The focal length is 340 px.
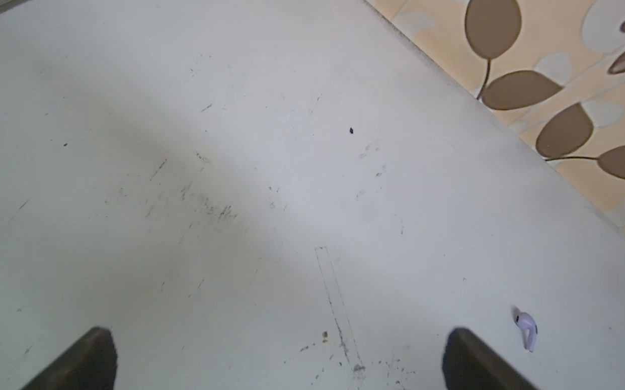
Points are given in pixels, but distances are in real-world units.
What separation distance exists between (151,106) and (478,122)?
465mm

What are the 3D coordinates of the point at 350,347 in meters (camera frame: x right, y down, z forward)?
(0.026, 0.102, 0.263)

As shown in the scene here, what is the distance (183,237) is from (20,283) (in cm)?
8.7

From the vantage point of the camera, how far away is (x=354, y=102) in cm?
37.9

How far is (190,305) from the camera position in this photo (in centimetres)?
21.1

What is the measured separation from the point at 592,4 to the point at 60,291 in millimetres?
634

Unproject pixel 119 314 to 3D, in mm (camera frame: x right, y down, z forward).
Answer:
(-110, 63, 188)

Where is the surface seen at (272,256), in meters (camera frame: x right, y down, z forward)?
(-0.031, 0.041, 0.254)

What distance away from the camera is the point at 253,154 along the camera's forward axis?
0.277 m

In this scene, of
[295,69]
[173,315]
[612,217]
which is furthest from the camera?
[612,217]

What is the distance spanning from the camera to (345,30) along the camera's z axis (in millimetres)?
429

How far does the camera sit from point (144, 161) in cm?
22.4

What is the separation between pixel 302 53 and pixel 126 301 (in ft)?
0.933

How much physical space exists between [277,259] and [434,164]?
0.246m

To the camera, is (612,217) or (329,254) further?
(612,217)

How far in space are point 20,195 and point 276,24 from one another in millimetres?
284

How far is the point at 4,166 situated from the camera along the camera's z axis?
0.178 m

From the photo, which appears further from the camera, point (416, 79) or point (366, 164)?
point (416, 79)

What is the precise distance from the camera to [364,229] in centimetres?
31.4

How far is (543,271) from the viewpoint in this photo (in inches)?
17.68

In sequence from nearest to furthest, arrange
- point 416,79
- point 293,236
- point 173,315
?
point 173,315
point 293,236
point 416,79

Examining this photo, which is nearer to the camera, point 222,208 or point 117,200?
point 117,200

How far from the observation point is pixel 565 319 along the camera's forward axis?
0.432 m
